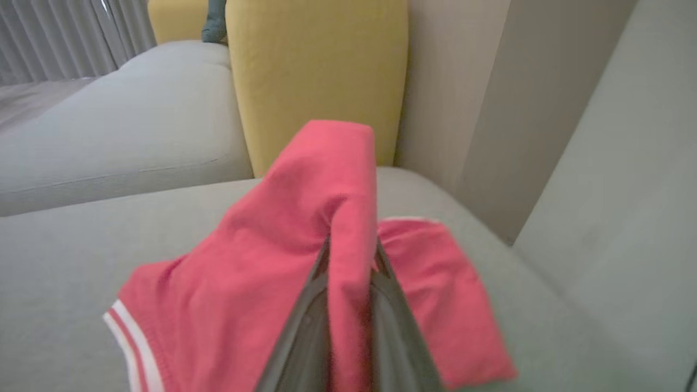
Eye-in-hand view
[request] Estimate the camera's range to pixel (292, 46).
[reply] 40.4 centimeters
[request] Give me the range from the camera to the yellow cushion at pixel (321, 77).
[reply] 44.0 centimeters
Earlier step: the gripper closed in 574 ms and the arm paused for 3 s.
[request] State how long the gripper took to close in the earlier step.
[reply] The gripper took 574 ms to close.
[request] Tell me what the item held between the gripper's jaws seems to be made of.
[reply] Soft woven or knitted fabric
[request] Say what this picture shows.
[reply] A gripper is lifting a pinkish-red piece of fabric with white stripes along one edge from a pale grey sofa.
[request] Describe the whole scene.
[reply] A dark two-jawed gripper holds up a fold of pinkish-red cloth, while the rest of it lies spread on a grey sofa. Yellow cushions stand behind it, with pale wall surfaces to the right. Grey curtains hang in the top left corner.
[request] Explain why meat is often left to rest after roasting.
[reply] Resting lets the juices settle through the meat so that less runs out when it is carved.
